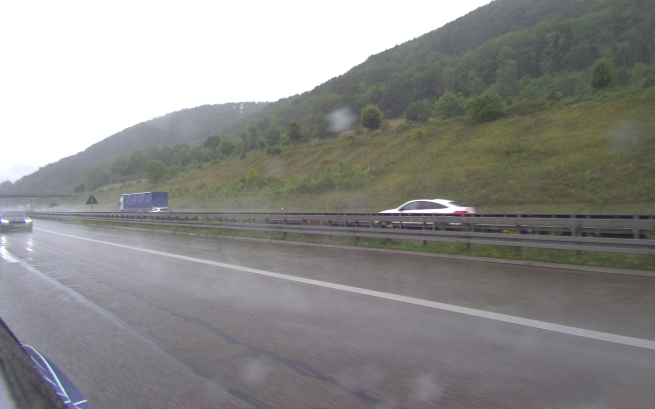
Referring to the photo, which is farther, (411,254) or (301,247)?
(301,247)

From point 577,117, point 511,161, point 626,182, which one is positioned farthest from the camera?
point 577,117

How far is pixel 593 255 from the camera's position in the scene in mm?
8082

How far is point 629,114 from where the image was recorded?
38.0 meters

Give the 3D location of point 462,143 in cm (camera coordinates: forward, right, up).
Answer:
(4840, 1995, 833)

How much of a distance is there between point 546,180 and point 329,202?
2401 centimetres

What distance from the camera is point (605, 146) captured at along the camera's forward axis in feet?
108

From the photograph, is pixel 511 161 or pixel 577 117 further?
pixel 577 117

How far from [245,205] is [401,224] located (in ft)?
153

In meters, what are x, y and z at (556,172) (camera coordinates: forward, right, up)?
(30.60, 21.05, 2.70)

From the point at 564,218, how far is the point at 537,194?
857 inches

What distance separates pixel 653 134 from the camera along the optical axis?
3180 cm

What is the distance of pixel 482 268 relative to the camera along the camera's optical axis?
9349 mm

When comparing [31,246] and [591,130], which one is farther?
[591,130]

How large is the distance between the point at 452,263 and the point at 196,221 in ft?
51.4

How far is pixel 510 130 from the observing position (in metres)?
45.7

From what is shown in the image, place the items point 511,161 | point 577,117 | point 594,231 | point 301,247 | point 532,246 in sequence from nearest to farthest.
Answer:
point 532,246
point 594,231
point 301,247
point 511,161
point 577,117

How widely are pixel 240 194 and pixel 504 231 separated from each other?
5738 cm

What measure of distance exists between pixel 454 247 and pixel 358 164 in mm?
48445

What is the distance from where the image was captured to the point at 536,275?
27.7 ft

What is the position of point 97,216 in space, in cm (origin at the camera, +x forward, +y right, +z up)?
(3393, -2247, -125)

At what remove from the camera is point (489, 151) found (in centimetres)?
4152

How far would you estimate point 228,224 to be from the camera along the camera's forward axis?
57.1ft
